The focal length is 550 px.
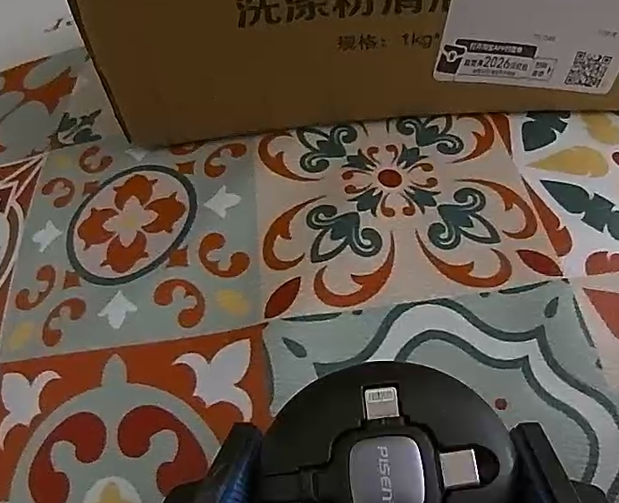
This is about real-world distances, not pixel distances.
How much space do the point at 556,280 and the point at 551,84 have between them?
3.25 inches

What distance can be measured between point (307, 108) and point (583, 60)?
105 mm

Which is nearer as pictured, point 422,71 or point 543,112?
point 422,71

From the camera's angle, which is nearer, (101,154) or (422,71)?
(422,71)

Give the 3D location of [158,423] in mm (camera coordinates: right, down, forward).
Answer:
(-43, 46, 142)

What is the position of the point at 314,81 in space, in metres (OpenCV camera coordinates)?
(0.001, -0.060, 0.187)

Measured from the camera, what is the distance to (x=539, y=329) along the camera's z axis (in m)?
0.147

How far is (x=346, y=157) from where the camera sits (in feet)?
0.646

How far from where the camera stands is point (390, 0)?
16.0 cm

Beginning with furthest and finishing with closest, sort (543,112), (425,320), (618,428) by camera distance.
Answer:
(543,112) → (425,320) → (618,428)

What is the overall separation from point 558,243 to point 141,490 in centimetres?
14.6

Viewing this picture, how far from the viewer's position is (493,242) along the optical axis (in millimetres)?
168

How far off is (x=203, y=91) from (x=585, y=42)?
0.456 ft

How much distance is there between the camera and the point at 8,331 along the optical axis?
166 millimetres

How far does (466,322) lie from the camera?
151mm

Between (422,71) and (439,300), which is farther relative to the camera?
(422,71)

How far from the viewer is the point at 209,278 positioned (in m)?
0.170

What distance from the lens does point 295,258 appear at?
0.171 metres

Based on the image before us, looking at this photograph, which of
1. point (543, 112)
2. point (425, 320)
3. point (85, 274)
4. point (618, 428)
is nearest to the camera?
point (618, 428)

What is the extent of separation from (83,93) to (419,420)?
0.226 metres

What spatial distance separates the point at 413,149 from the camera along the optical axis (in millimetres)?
197

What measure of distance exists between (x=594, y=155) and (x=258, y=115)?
0.421 ft

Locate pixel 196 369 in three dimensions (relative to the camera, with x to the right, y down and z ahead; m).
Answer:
(-0.032, 0.033, 0.151)
